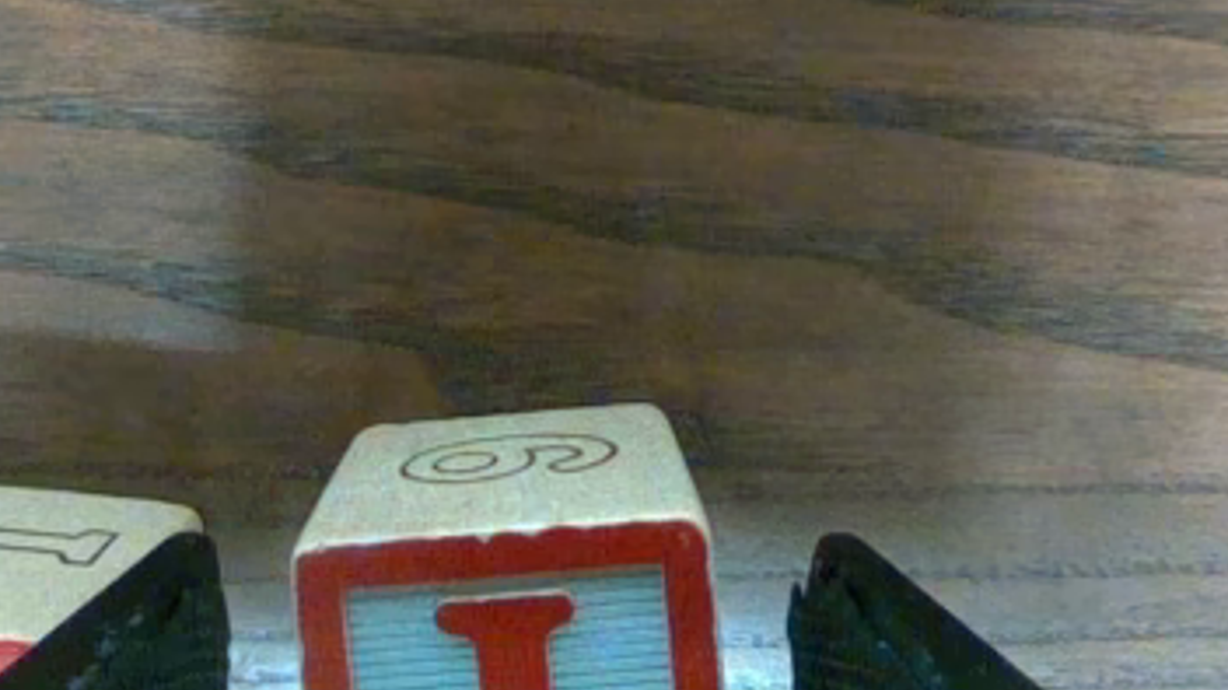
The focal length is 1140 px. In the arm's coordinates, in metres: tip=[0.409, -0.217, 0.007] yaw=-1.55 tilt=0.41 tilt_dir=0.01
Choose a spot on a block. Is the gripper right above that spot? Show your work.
Block: pixel (505, 544)
Going straight down, the gripper lands at: (490, 604)
Offset right in the image ≈ 0.001 m
Offset up in the image ≈ 0.011 m
Image right, in the arm's axes = (cos(yaw), sin(yaw)) = (cos(-1.55), sin(-1.55)) = (0.021, -1.000)
Image up, in the arm's axes = (-sin(yaw), cos(yaw)) = (1.000, 0.021)
Move = offset right × image right + offset up × image up = 0.001 × (0.021, -1.000) + 0.011 × (1.000, 0.021) = (0.011, -0.001) m
New position = tip + move = (0.409, -0.217) + (0.011, -0.001) = (0.420, -0.218) m
Distance to move = √(0.011² + (-0.001)²) = 0.011 m
Lined up (within 0.02 m)? 0.011 < 0.02, so yes
